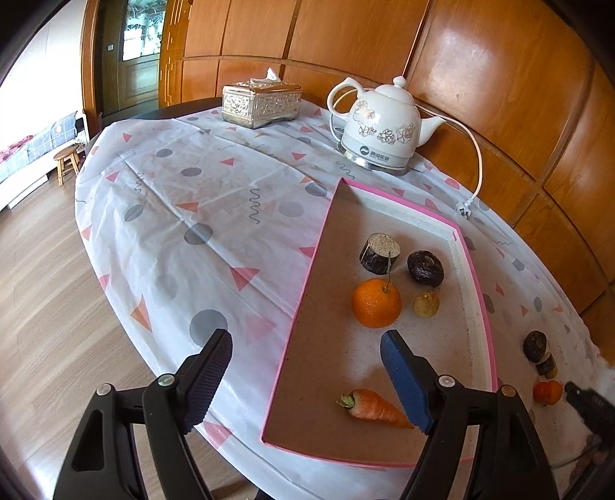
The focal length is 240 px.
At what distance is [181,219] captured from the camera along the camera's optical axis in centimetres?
22.7

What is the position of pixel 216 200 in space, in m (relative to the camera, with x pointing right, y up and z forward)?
(-0.106, 0.080, 0.260)

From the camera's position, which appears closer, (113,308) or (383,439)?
(383,439)

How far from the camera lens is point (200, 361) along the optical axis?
8.3 cm

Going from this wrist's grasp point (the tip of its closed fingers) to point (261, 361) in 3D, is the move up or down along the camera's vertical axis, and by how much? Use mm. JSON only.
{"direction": "down", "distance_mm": 32}

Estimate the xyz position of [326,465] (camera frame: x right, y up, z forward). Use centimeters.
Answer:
(1.5, -13.9, 12.2)

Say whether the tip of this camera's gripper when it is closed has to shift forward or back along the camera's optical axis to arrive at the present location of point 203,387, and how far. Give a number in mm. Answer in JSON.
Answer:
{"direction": "back", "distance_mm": 54}

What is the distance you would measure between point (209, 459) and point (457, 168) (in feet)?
2.093

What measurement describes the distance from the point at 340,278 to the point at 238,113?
1.486 ft

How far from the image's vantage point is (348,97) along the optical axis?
1.577 ft

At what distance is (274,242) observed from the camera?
0.233m

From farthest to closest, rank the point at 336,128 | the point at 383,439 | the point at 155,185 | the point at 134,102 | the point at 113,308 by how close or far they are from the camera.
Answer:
the point at 134,102 → the point at 336,128 → the point at 155,185 → the point at 113,308 → the point at 383,439

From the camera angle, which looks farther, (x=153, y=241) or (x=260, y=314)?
(x=153, y=241)

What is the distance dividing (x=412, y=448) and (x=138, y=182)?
1.401ft

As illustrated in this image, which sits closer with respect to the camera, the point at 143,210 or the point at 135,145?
the point at 143,210

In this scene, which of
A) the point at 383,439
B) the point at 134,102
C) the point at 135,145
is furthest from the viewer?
the point at 134,102

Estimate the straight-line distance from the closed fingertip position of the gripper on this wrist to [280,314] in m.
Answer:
0.056

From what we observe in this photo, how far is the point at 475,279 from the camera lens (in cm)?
22.3

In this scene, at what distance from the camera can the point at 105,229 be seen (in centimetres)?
20.9

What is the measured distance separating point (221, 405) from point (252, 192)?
0.241m

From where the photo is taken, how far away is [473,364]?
0.580 feet

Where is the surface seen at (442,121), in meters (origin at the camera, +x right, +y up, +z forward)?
(0.264, 0.283, 0.335)

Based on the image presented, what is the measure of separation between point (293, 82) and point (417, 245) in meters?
0.630

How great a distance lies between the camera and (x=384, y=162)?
0.393 meters

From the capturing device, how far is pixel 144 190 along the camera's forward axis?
0.249m

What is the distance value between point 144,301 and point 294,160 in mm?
308

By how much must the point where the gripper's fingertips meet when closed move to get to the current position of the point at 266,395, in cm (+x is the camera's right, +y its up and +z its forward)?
(-2.6, -5.3, 1.4)
